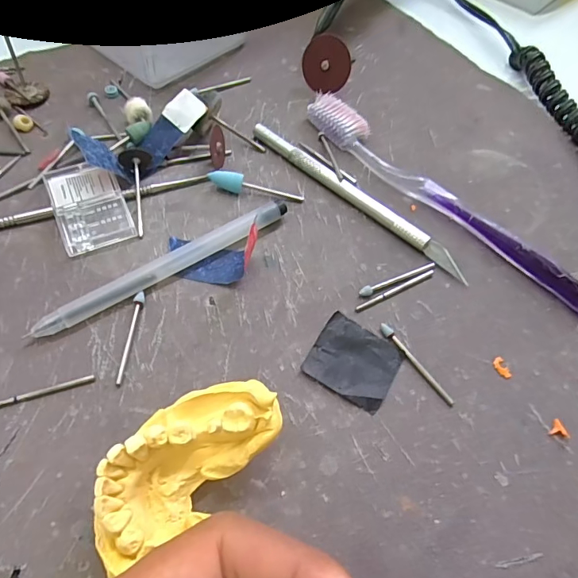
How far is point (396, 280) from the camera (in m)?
0.208
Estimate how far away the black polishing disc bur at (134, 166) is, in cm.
22.3
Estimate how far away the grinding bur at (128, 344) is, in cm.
18.8
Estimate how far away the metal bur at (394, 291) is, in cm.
20.7
